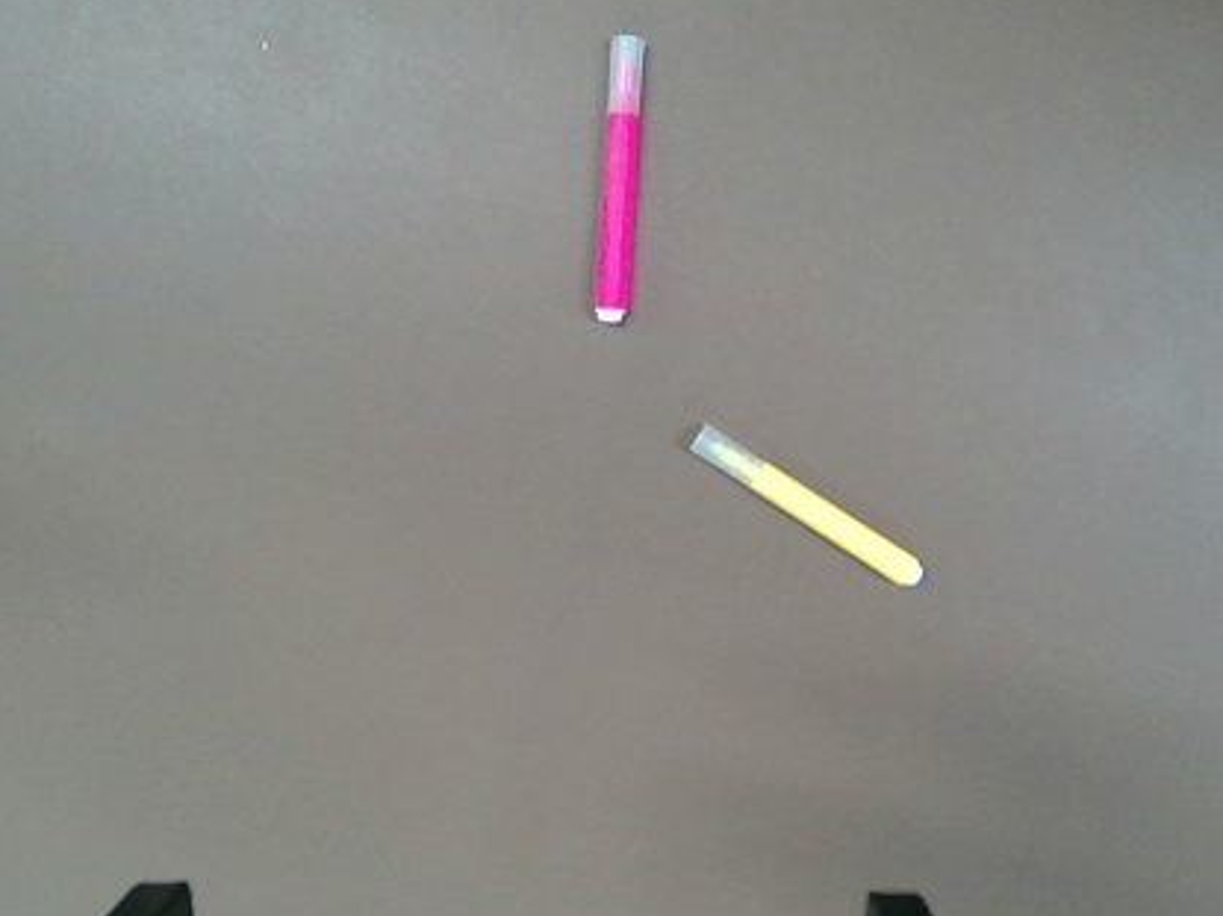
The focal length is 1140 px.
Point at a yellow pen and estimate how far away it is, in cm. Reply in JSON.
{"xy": [811, 511], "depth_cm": 57.1}
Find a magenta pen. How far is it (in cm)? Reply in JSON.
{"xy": [617, 184], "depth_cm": 54.5}
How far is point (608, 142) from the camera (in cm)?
54.2
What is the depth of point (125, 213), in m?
0.565
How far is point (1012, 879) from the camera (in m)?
0.604
